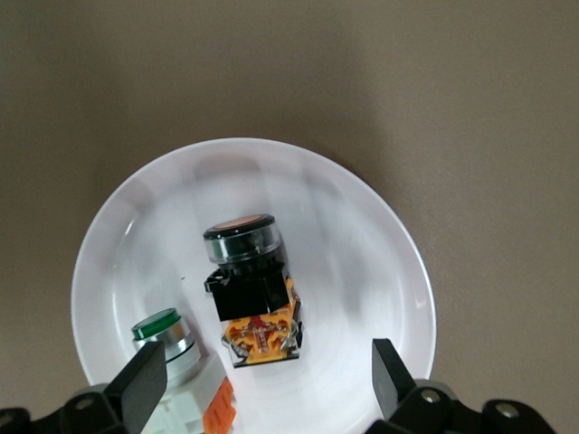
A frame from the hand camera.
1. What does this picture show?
Two push-button-style electrical parts, one with a green top and one with a black rim, lie in a round white dish between two black gripper fingers.
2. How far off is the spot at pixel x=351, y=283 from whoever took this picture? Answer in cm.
17.7
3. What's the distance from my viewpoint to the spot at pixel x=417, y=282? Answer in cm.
16.4
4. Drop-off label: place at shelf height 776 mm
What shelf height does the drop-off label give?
The label gives a shelf height of 776 mm.
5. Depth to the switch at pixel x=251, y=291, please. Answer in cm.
16.0
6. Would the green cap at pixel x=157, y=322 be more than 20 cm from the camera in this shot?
no
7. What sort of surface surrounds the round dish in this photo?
A plain brownish-grey surface
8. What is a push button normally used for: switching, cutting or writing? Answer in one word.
Switching
